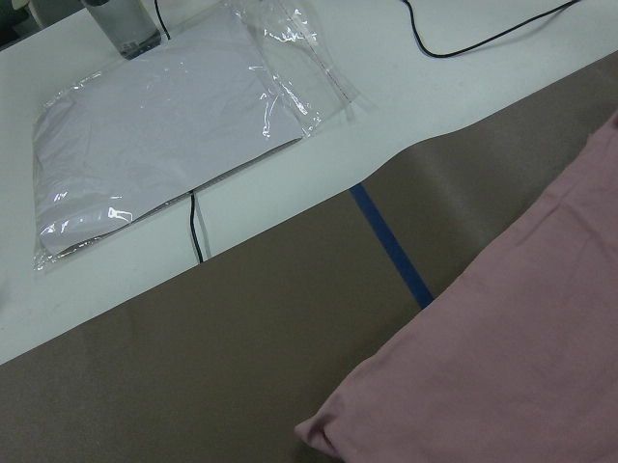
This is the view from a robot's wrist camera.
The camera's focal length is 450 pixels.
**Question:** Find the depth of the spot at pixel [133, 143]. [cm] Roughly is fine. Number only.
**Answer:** 58

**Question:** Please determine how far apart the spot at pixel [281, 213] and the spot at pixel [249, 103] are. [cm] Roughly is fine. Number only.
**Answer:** 17

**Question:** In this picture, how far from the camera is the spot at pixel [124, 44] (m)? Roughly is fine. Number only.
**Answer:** 0.67

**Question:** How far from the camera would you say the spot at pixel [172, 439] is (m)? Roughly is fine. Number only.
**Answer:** 0.28

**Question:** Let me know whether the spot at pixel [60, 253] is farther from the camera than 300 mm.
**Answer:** yes

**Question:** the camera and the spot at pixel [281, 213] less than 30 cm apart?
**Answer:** no

